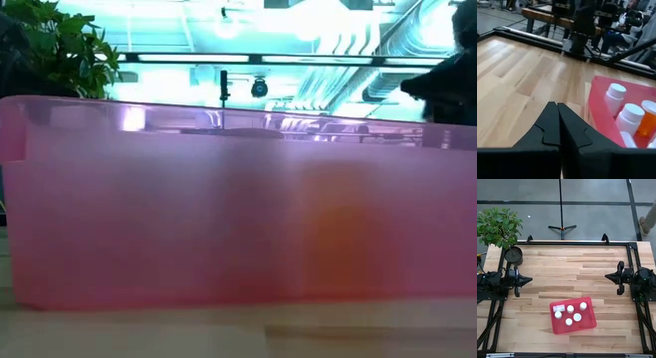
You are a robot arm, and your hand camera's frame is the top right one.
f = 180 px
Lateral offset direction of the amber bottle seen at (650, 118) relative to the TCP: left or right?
Right.
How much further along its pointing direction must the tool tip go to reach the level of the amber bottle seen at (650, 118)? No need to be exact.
0.21m.
